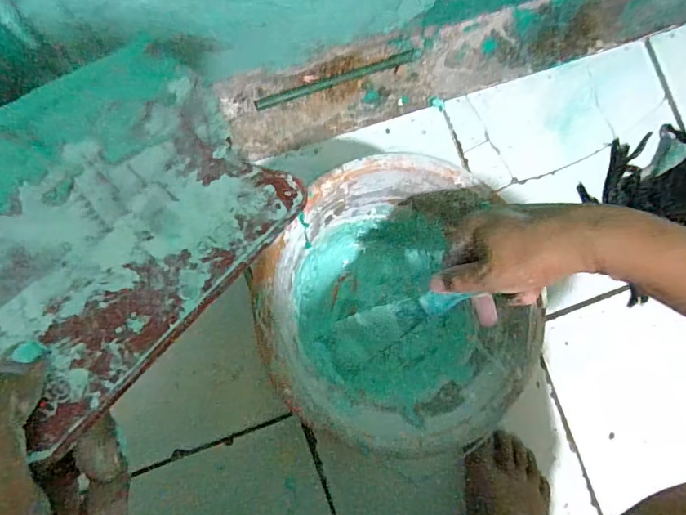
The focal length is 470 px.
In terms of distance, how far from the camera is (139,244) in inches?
8.28

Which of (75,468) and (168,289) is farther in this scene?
(168,289)

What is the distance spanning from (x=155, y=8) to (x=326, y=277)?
315mm

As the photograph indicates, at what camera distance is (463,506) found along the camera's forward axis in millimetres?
542

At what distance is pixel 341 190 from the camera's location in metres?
0.42

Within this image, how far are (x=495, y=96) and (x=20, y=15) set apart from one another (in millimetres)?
523

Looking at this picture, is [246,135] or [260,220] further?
[246,135]

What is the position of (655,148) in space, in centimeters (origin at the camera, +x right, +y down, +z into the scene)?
(40.4, -14.2, 63.6)

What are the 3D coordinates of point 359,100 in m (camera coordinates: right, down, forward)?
(0.020, -0.197, 0.593)

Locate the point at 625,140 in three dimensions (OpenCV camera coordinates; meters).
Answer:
(0.368, -0.153, 0.637)

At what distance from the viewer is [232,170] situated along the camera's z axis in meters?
0.25

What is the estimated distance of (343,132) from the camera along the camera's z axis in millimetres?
587

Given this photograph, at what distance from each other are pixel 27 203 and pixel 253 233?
0.10 m

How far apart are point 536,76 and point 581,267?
0.42 metres

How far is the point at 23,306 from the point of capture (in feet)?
0.59

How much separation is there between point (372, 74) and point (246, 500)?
53.6 centimetres

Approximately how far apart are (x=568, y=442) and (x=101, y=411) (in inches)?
22.34

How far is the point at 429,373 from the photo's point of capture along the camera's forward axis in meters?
0.48

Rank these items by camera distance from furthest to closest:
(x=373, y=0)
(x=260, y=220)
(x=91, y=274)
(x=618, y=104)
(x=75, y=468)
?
(x=618, y=104) → (x=373, y=0) → (x=260, y=220) → (x=91, y=274) → (x=75, y=468)

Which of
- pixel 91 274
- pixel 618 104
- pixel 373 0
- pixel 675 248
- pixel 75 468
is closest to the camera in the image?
pixel 75 468

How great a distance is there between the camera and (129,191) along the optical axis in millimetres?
222

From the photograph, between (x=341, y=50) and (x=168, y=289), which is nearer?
(x=168, y=289)

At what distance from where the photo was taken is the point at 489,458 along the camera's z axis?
0.54 m
